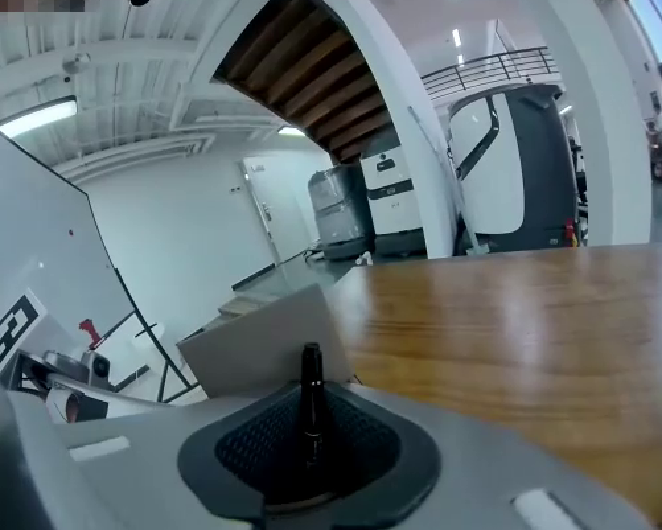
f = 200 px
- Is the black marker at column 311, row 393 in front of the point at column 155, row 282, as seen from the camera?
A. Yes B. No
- A. Yes
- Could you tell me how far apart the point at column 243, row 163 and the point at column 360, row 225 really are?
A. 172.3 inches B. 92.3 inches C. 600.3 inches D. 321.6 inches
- B. 92.3 inches
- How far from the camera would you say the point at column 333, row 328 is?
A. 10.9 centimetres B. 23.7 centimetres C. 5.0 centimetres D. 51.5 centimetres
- A. 10.9 centimetres
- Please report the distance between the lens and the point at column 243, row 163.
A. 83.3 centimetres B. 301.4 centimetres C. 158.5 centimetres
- B. 301.4 centimetres
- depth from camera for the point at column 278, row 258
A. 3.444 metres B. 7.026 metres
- A. 3.444 metres
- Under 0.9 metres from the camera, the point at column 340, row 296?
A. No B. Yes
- B. Yes
